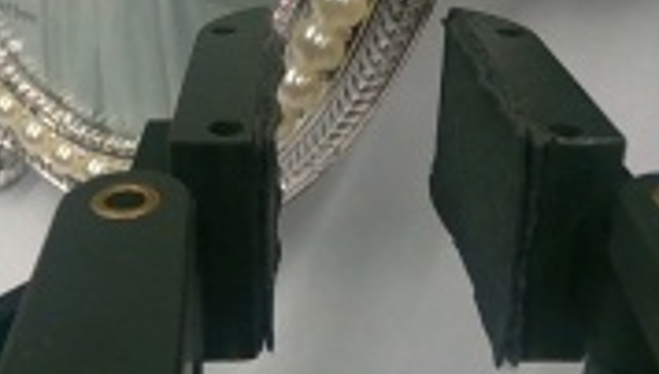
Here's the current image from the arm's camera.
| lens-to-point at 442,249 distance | 0.16 m |
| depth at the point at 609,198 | 0.08 m |
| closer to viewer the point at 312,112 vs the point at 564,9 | The point at 312,112 |
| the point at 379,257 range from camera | 0.16 m |
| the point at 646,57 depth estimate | 0.17 m |
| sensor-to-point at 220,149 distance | 0.08 m |
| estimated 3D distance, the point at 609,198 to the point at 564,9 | 0.12 m |
